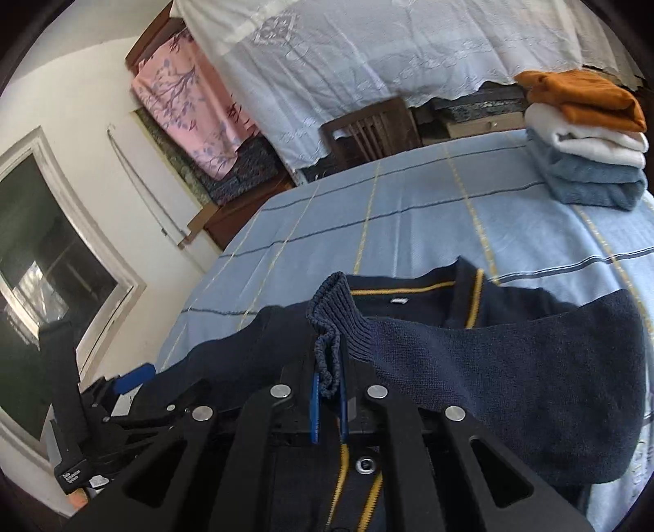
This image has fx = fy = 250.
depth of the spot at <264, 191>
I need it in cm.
about 114.2 cm
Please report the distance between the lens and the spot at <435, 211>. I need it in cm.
about 31.8 cm
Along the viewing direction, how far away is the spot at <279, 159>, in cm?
about 115.4 cm
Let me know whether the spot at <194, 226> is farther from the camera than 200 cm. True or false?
false
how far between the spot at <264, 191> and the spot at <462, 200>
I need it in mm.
about 1019 mm
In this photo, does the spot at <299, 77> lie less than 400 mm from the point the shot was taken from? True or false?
false
